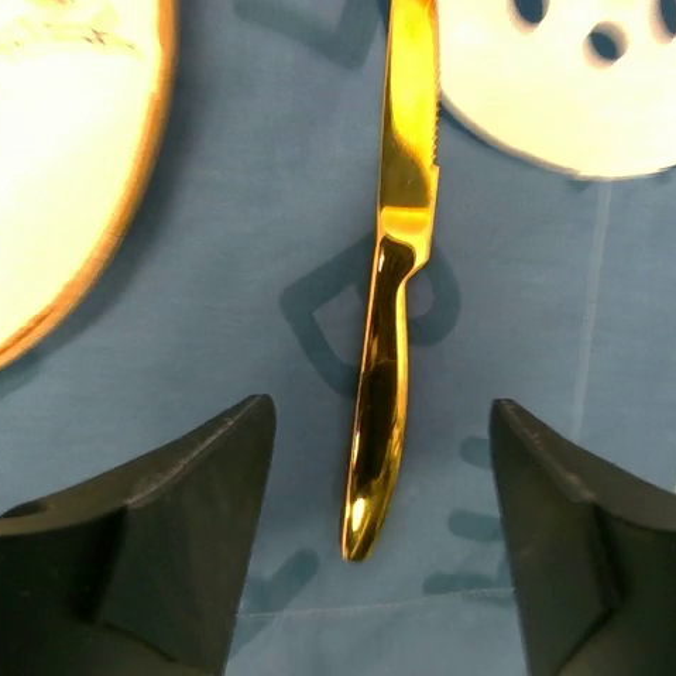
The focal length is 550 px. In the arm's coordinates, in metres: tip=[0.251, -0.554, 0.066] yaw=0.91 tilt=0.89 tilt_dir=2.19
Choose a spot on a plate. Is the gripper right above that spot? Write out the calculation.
Plate: pixel (41, 182)
Spot straight below the gripper: (355, 395)
Error right in the image ≈ -0.084 m
Error up in the image ≈ 0.060 m
Image right, in the arm's axes = (cos(yaw), sin(yaw)) = (cos(0.91), sin(0.91)) = (0.614, 0.790)
Image up, in the arm's axes = (-sin(yaw), cos(yaw)) = (-0.790, 0.614)
Move = error right × image right + error up × image up = -0.084 × (0.614, 0.790) + 0.060 × (-0.790, 0.614) = (-0.099, -0.030) m
New position = tip + move = (0.251, -0.554) + (-0.099, -0.030) = (0.152, -0.584) m
Length of the move = √((-0.099)² + (-0.030)²) = 0.103 m
Lined up (within 0.02 m)? 0.103 ≥ 0.02, so no
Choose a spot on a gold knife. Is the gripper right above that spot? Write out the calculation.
Gold knife: pixel (397, 253)
Spot straight below the gripper: (355, 395)
Error right in the image ≈ 0.014 m
Error up in the image ≈ 0.046 m
Image right, in the arm's axes = (cos(yaw), sin(yaw)) = (cos(0.91), sin(0.91)) = (0.614, 0.790)
Image up, in the arm's axes = (-sin(yaw), cos(yaw)) = (-0.790, 0.614)
Move = error right × image right + error up × image up = 0.014 × (0.614, 0.790) + 0.046 × (-0.790, 0.614) = (-0.028, 0.039) m
New position = tip + move = (0.251, -0.554) + (-0.028, 0.039) = (0.223, -0.515) m
Length of the move = √((-0.028)² + 0.039²) = 0.048 m
Lined up (within 0.02 m)? 0.048 ≥ 0.02, so no
